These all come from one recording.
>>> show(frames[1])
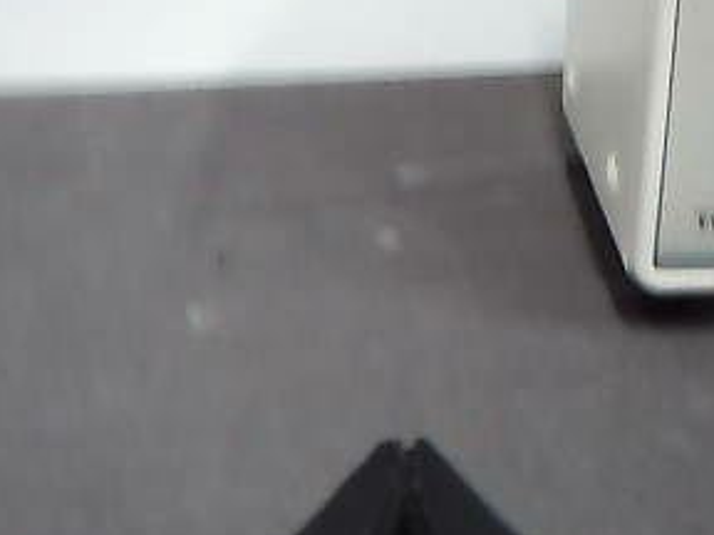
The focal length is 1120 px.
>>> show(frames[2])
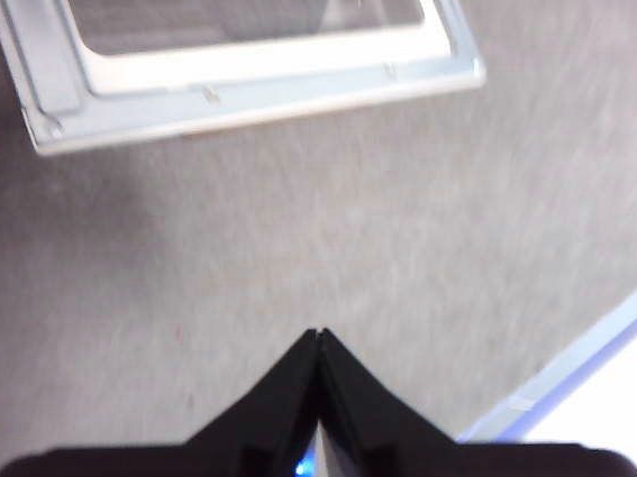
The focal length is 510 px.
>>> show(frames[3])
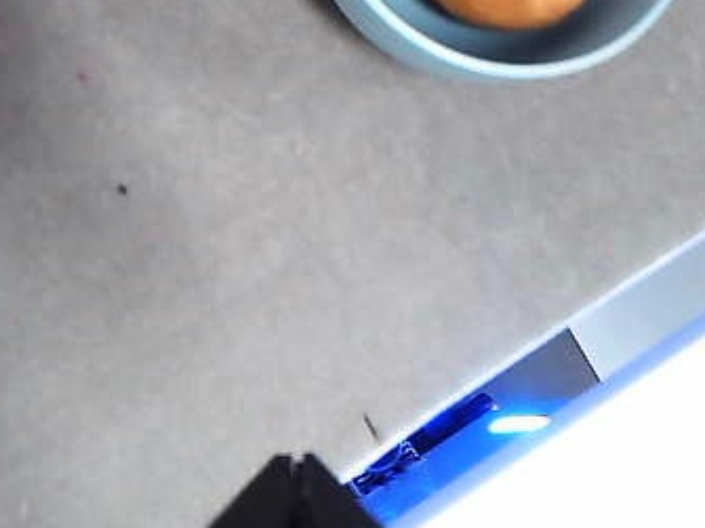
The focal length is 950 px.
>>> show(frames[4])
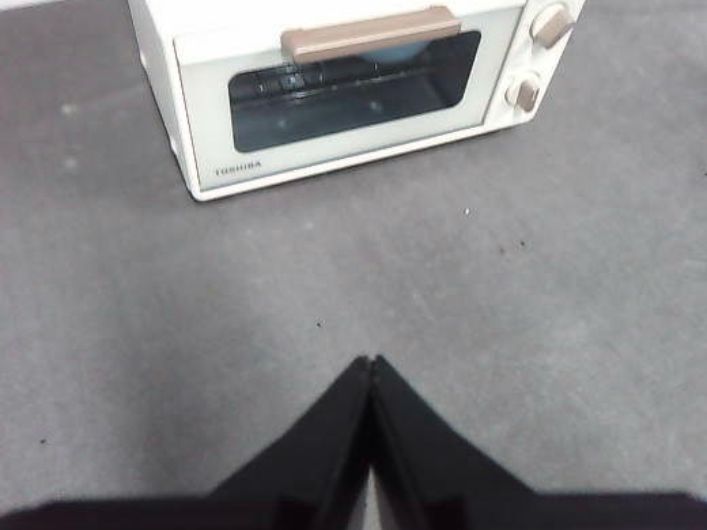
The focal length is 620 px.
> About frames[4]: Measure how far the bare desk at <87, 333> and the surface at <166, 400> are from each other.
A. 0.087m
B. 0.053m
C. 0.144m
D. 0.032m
A.
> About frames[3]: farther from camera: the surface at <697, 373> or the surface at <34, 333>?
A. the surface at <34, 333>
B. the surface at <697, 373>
B.
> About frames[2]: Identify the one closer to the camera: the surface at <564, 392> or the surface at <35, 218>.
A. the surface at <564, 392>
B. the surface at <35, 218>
B.
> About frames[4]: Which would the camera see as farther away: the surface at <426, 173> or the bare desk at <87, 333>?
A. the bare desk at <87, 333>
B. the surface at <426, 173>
B.
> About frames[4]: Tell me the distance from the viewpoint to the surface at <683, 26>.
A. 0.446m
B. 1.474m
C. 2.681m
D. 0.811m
D.
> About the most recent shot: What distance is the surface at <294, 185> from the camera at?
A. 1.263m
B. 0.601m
B.
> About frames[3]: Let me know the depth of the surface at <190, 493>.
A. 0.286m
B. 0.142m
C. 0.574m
A.
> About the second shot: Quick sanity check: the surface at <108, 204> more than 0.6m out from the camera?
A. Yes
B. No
B.
